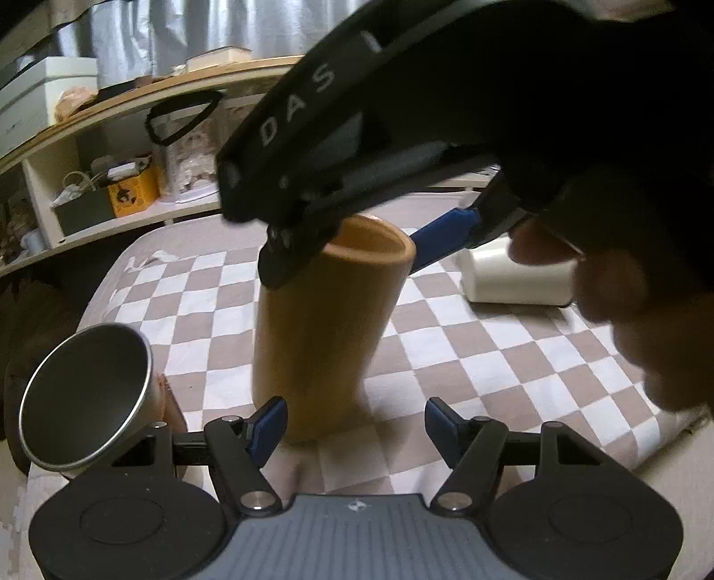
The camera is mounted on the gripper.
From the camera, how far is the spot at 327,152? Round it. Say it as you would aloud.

Three inches.

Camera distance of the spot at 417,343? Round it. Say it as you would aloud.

Eleven inches.

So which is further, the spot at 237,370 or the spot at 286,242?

The spot at 237,370.

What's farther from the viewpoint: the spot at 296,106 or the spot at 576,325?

The spot at 576,325.

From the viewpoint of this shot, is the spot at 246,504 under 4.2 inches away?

Yes.

